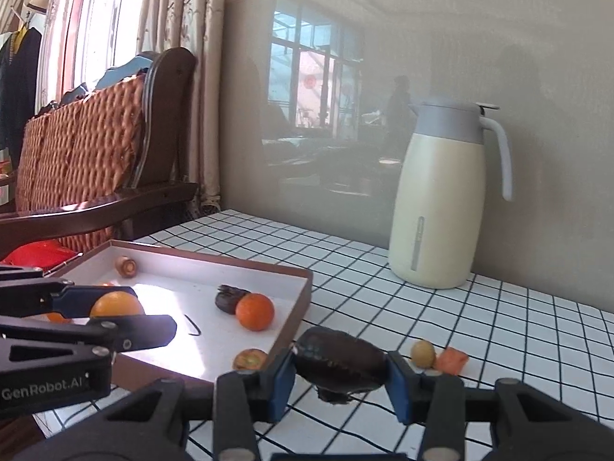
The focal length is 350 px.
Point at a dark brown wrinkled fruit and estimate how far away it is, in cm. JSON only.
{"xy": [342, 364], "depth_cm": 12.6}
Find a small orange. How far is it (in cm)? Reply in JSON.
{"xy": [254, 311], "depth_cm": 35.6}
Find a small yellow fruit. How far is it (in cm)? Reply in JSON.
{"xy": [422, 351], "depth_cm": 32.9}
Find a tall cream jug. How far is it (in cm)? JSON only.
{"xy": [438, 214], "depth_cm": 45.0}
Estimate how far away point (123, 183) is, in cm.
66.4
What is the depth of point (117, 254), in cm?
45.4
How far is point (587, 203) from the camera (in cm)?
44.9
